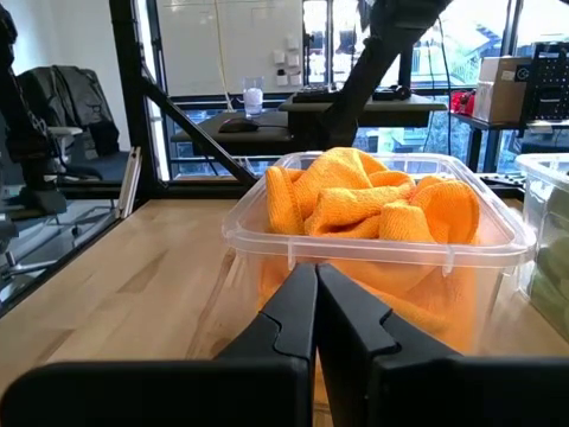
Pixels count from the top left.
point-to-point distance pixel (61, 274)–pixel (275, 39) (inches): 133
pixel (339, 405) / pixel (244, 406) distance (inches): 2
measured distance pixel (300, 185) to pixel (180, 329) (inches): 8
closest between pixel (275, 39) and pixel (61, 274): pixel (61, 274)
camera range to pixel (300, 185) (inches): 12
